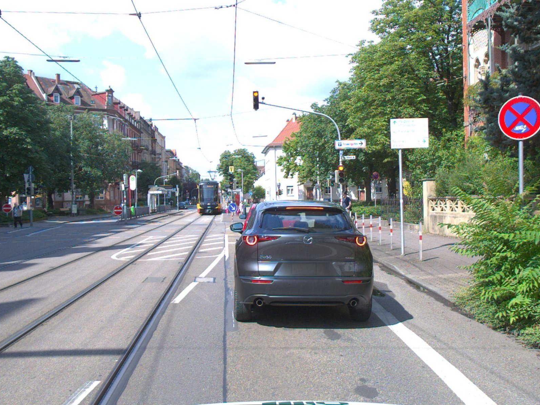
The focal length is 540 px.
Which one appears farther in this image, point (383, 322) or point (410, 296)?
point (410, 296)

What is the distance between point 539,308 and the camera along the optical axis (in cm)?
628

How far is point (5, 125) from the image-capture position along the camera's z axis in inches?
1771

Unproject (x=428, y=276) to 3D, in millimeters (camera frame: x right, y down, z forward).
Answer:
(3335, 1482, 11469)

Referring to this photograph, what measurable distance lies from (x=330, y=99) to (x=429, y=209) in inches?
985

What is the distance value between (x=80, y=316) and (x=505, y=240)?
571cm

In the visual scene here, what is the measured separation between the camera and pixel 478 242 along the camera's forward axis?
726 centimetres

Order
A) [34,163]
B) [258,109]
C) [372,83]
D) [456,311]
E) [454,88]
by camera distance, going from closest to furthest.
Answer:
[456,311] → [258,109] → [372,83] → [454,88] → [34,163]

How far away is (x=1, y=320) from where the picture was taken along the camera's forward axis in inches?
287

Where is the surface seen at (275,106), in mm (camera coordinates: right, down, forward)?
(280, -4457, 26397)

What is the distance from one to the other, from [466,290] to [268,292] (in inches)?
149

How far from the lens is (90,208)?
72597 mm

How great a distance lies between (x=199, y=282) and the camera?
10.3m

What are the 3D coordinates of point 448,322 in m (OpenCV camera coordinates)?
(2.33, 1.50, 7.12)

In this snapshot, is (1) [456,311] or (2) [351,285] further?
(1) [456,311]

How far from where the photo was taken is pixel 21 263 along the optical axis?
47.2ft

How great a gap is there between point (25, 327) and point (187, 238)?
50.2ft

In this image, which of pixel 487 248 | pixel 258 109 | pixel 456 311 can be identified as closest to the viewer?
pixel 487 248

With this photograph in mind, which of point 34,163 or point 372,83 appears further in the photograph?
point 34,163

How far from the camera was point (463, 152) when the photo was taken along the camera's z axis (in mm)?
22007

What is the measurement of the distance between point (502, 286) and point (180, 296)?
4.80 meters

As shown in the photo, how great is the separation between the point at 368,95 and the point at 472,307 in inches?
1126

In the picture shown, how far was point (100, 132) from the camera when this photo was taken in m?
72.3
